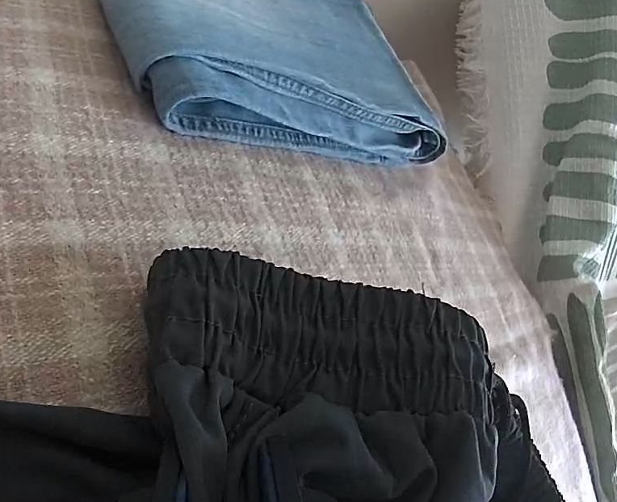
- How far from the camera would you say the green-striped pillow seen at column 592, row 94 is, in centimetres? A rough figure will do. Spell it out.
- forty-eight centimetres
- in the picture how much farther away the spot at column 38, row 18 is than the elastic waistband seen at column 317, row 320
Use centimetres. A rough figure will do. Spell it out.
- four centimetres
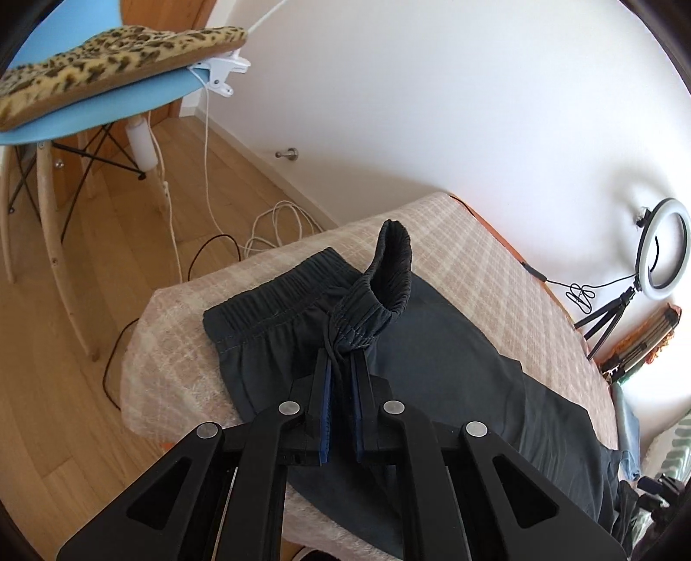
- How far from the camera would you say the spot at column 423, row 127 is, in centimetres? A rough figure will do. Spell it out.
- fifty-six centimetres
